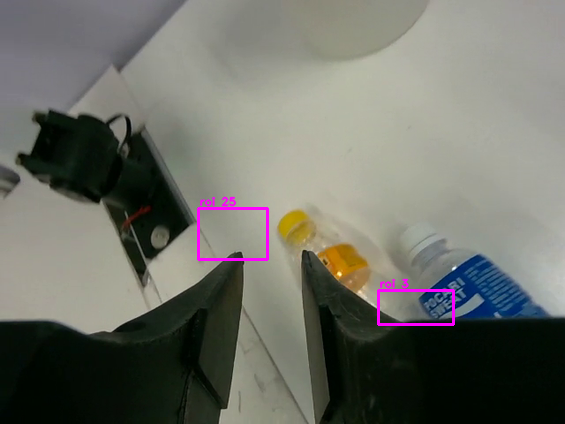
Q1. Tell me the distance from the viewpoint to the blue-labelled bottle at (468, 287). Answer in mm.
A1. 224 millimetres.

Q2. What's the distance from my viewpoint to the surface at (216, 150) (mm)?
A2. 442 millimetres.

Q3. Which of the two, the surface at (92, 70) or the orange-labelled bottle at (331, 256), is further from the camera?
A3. The surface at (92, 70).

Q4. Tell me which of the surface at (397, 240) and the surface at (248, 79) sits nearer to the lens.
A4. The surface at (397, 240).

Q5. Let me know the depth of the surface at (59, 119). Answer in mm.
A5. 347 millimetres.

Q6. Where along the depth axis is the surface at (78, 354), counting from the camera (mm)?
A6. 38 millimetres.

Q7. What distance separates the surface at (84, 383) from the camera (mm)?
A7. 39 millimetres.

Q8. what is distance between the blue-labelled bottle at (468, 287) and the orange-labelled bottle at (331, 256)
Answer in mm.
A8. 100 millimetres.

